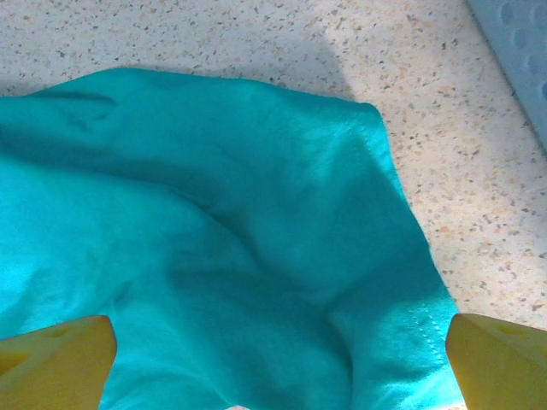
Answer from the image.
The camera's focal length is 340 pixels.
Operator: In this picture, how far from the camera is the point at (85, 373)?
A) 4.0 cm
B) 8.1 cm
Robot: B
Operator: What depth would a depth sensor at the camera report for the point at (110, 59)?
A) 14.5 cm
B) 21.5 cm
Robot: B
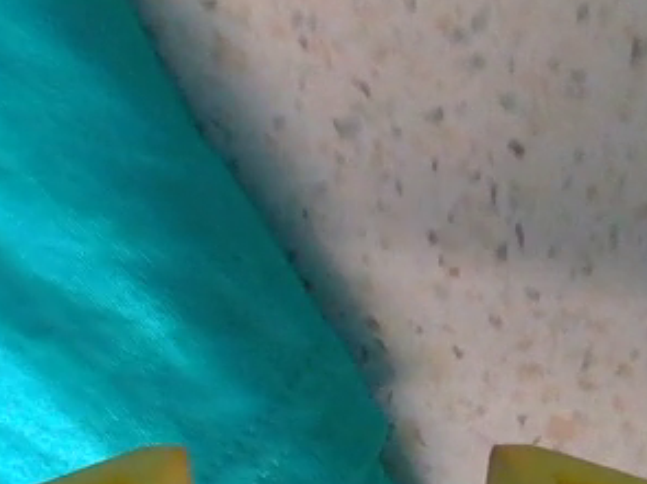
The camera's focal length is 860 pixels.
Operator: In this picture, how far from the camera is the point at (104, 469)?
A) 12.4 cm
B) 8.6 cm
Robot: B
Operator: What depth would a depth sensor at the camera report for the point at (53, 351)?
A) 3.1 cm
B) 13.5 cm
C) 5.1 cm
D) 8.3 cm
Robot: B
